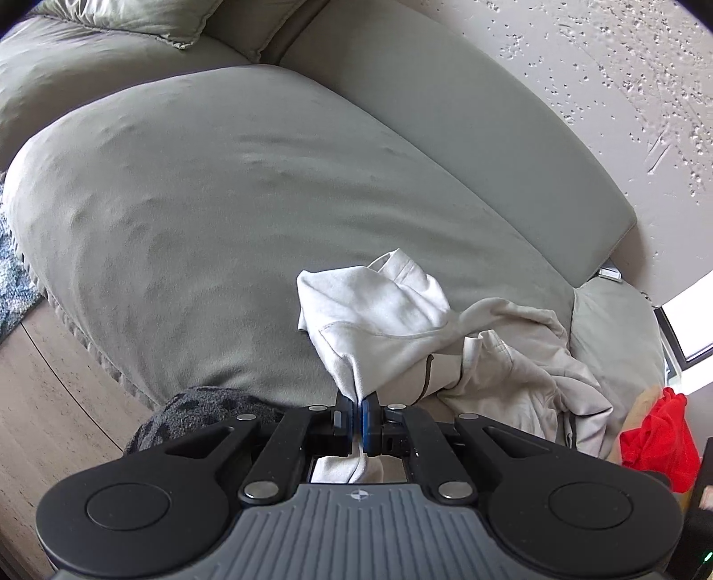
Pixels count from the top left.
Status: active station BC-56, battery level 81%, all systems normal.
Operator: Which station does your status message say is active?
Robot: The active station is BC-56.
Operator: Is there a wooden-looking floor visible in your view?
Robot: Yes, on the left.
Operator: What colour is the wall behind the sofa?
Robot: Off-white.
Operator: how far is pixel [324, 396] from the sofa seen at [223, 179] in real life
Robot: ~22.2 centimeters.
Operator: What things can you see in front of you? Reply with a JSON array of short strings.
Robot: ["sofa", "white garment", "red cloth", "dark patterned fabric", "wood-look floor", "textured wall", "black gripper"]
